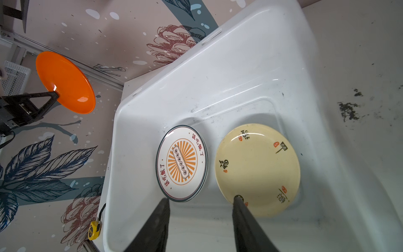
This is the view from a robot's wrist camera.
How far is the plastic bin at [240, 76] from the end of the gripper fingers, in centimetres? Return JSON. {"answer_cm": 24.9}
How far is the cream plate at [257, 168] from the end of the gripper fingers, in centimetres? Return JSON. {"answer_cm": 20.6}
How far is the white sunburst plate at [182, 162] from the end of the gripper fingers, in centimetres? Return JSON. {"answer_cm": 28.7}
